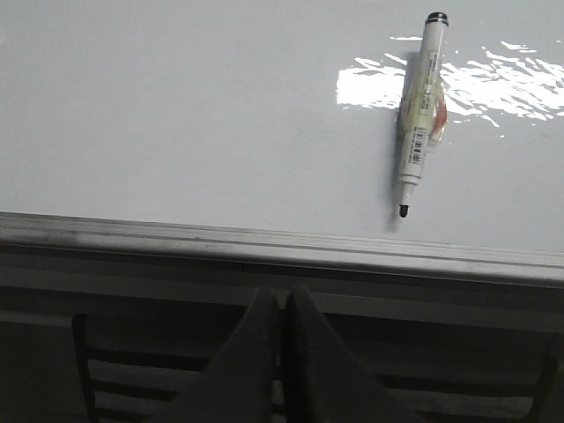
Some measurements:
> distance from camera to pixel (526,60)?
312 millimeters.
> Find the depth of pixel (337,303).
307 millimeters.
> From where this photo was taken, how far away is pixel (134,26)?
318 millimeters.
